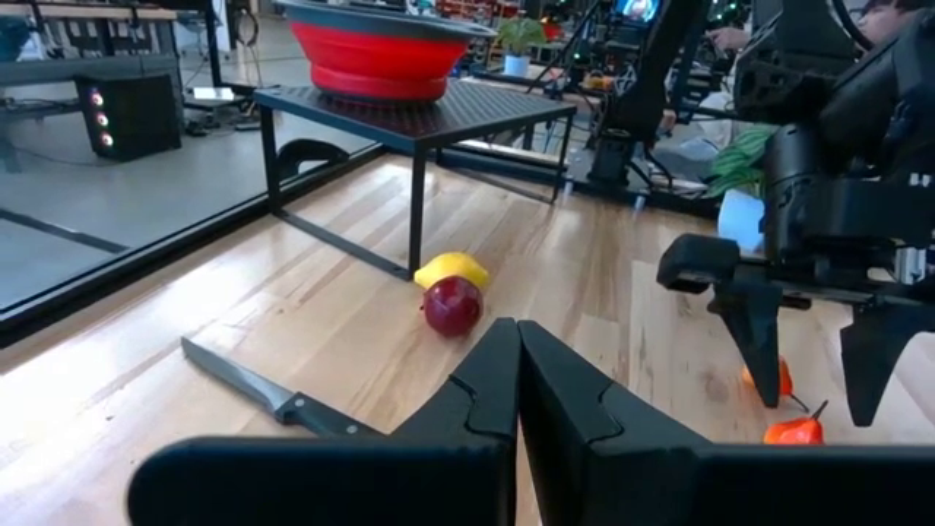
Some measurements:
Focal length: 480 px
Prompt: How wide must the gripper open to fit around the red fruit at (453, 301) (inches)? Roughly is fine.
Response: 2 inches

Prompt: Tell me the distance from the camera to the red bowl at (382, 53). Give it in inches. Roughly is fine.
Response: 17 inches

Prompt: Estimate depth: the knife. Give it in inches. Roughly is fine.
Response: 11 inches

